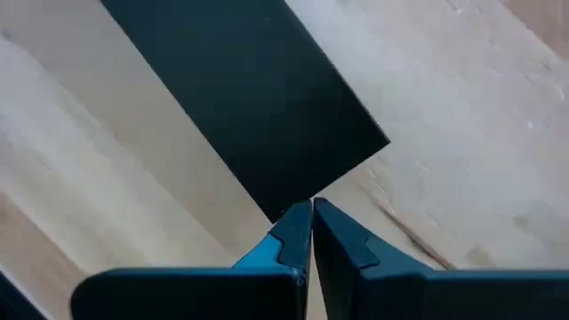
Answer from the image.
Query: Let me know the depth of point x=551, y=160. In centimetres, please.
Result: 12.8 cm
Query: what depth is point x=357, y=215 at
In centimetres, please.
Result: 14.8 cm
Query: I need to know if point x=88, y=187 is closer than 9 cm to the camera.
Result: no
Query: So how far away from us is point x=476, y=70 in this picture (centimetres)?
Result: 12.9 cm
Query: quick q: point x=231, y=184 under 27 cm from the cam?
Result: yes
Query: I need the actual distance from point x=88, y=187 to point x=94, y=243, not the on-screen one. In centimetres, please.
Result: 3.7 cm
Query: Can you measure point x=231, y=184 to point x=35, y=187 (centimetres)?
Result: 13.9 cm
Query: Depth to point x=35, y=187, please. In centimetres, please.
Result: 18.9 cm
